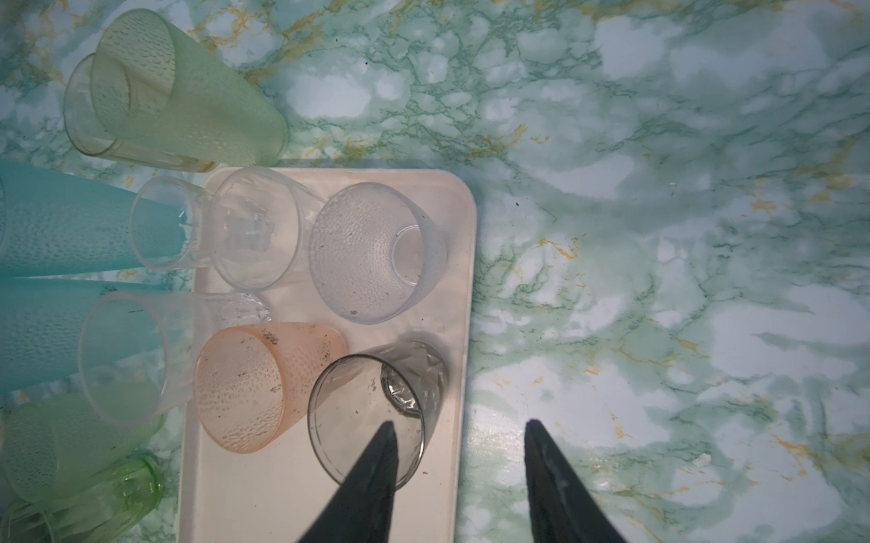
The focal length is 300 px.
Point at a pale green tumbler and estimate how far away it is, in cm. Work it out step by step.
Position in the image: (173, 102)
Endpoints: (152, 147), (218, 58)
Span in the image = sqrt((218 - 152)^2 + (147 - 58)^2) = 111 px
Physical span: about 7.3 cm
Distance = focal length * physical span / span in the image = 300 * 7.3 / 111 = 19.7 cm
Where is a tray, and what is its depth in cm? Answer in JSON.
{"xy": [258, 496], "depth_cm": 28.1}
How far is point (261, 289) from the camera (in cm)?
18.6
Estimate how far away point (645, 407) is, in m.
0.208
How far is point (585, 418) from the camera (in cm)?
21.6
